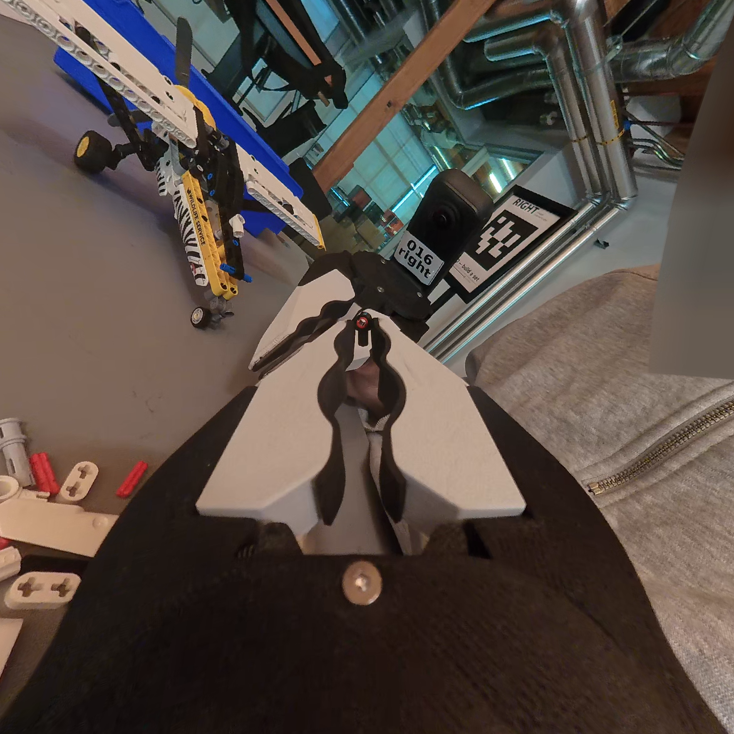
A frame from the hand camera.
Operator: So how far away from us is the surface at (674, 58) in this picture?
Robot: 1788 mm
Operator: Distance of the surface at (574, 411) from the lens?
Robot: 238 mm
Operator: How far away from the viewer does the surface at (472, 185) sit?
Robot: 213 mm
